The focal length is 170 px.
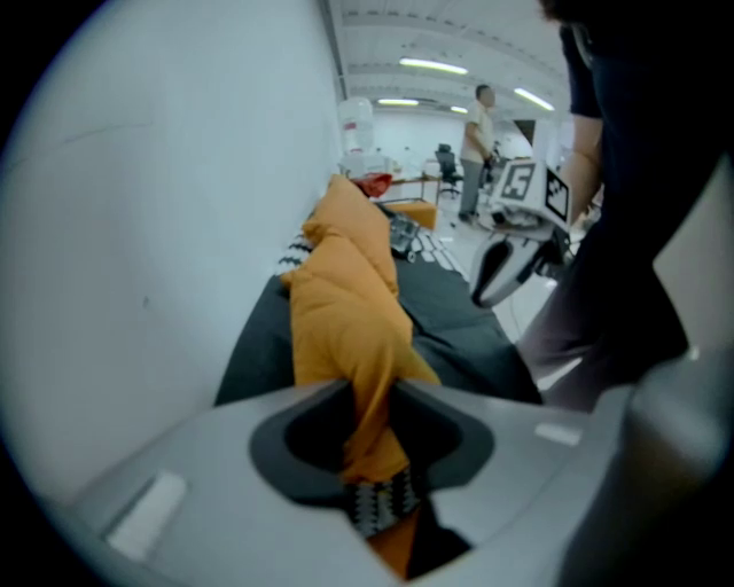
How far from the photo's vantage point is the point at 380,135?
3.61 meters

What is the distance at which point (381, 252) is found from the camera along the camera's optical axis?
54.6 centimetres

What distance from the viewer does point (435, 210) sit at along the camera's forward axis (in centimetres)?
95.3

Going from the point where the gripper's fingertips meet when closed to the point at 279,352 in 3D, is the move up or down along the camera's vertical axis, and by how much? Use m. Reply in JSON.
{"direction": "down", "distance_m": 0.034}

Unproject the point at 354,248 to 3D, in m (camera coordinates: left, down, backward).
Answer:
(0.029, -0.100, -0.371)

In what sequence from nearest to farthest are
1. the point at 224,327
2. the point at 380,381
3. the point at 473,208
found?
1. the point at 380,381
2. the point at 224,327
3. the point at 473,208

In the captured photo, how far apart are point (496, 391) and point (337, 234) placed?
1.791 feet

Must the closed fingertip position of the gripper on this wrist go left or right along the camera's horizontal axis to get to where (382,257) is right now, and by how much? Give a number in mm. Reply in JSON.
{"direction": "right", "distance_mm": 37}

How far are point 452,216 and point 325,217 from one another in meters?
2.52

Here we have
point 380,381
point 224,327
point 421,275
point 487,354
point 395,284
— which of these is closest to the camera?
point 380,381

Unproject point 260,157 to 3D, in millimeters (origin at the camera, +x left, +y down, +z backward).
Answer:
(223, -284, -270)

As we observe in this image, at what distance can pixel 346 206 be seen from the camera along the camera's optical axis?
494mm

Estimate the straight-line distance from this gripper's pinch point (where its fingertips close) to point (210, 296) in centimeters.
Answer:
22.0

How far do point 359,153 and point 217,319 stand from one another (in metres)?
1.55

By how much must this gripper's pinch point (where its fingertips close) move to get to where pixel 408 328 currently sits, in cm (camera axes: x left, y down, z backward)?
(-10.1, 4.0, -34.0)

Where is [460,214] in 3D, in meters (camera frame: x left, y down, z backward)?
(-1.335, -1.142, -2.205)

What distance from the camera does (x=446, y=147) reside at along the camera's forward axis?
2.46m

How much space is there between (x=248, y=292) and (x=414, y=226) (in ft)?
2.76

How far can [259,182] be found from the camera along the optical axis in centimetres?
27.8

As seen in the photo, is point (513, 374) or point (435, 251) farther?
point (435, 251)

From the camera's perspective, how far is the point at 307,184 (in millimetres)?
578

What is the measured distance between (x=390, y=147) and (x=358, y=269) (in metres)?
5.21

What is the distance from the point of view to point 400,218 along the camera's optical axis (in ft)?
2.88

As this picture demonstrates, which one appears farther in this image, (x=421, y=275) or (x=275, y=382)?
(x=421, y=275)

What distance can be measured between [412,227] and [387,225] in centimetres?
17.5

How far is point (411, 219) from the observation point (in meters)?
0.89

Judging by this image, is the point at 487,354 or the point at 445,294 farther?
the point at 445,294
